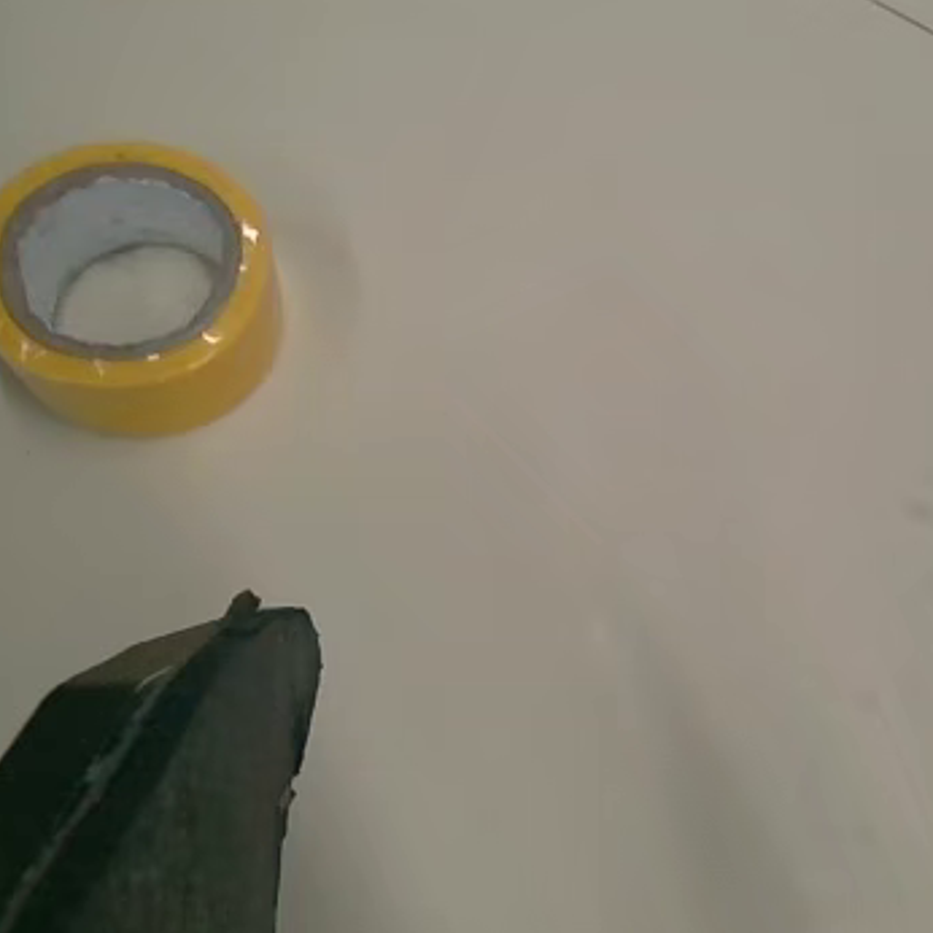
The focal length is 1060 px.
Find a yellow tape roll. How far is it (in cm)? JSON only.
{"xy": [93, 203], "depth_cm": 17.5}
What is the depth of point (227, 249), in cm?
17.4
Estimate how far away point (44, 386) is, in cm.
16.2
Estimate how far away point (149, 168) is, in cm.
17.4
